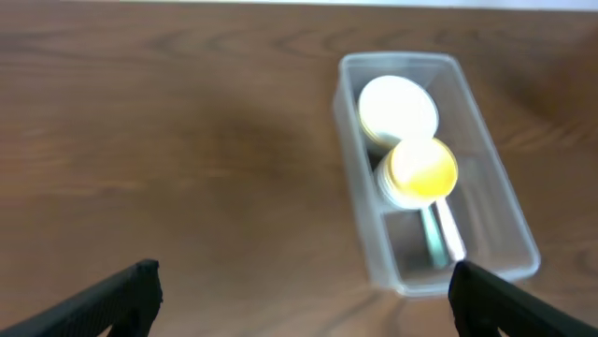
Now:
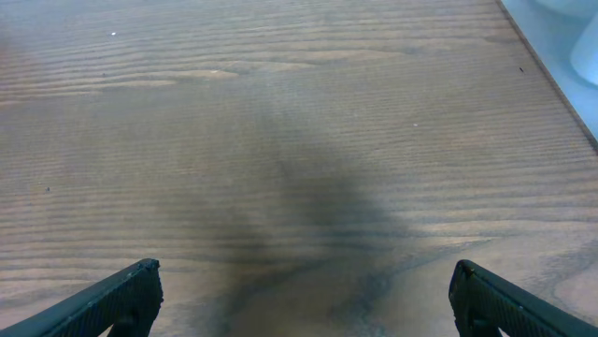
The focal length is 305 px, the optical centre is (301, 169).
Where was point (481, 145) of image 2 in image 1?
[307, 247]
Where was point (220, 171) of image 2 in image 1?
hidden
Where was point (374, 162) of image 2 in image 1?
[244, 260]
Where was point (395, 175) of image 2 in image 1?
[256, 269]
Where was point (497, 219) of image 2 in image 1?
[306, 295]
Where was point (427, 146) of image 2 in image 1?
[277, 248]
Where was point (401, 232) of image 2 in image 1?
[255, 306]
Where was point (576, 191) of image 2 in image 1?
[348, 276]
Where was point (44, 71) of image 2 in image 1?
out of view
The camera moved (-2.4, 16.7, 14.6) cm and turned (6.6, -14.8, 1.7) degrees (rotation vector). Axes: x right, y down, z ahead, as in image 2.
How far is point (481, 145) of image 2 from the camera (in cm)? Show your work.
Match in image 1: (307, 247)
Lens distortion: small
Without the rotation = (307, 247) rotated by (-6.6, 14.8, -1.7) degrees = (393, 289)
Disparity in y = 289 − 145 = 144 px
Pixels from centre = 289 − 169 = 120 px
Depth = (focal length × move down − pixels from centre × move ahead) / disparity = (305 × 16.7 − 120 × 14.6) / 144 = (5093.5 − 1752) / 144 = 3341.5 / 144 = 23.2 cm
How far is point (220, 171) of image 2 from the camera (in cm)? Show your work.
Match in image 1: hidden, so can't triangulate
Depth by eye ≈ 23.8 cm
